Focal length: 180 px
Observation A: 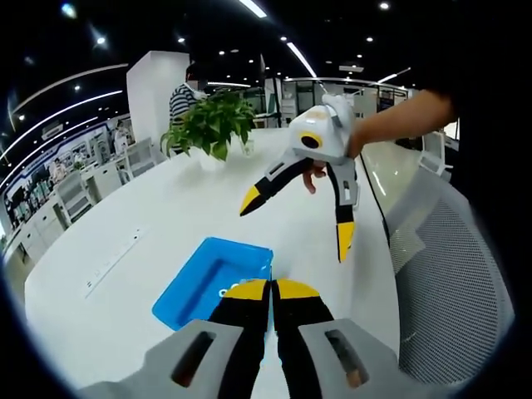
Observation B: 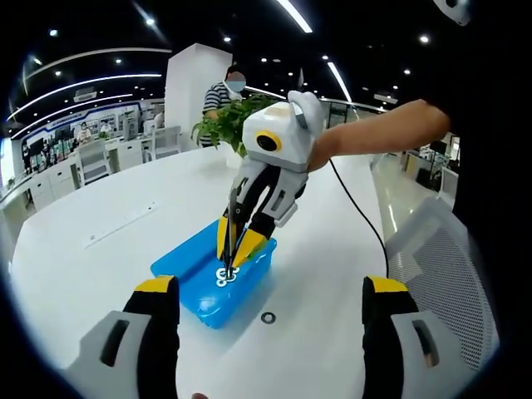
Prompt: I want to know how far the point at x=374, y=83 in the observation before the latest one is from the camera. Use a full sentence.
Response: Measured from the camera, the point at x=374, y=83 in the observation before the latest one is 4231 mm away.

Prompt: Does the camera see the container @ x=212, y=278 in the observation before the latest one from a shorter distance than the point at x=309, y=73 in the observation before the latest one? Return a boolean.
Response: True

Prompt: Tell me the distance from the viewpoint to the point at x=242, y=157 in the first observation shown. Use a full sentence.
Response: In camera coordinates, the point at x=242, y=157 in the first observation shown has a depth of 866 mm.

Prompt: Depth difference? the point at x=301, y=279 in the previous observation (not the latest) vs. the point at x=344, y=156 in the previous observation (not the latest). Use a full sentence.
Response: Along the optical axis, the point at x=301, y=279 in the previous observation (not the latest) is offset behind the point at x=344, y=156 in the previous observation (not the latest) by 57 mm.

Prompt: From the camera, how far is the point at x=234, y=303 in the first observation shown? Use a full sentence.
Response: The distance from the camera to the point at x=234, y=303 in the first observation shown comes out to 75 mm.

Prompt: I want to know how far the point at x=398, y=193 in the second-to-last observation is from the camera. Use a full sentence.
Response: The estimated depth of the point at x=398, y=193 in the second-to-last observation from the camera is 1895 mm.

